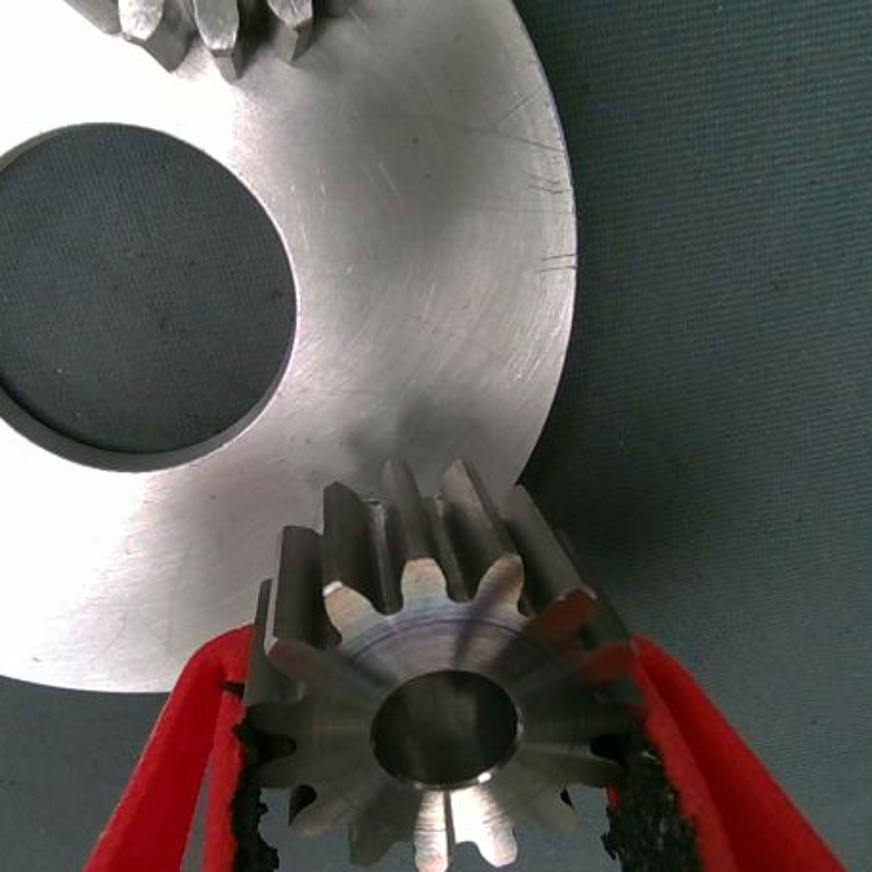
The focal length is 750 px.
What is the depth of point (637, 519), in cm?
14.2
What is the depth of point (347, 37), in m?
0.099
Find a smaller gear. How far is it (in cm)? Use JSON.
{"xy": [442, 718], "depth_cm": 8.0}
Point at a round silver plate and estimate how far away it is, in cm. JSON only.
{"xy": [400, 287], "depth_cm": 11.3}
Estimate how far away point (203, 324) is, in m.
0.117
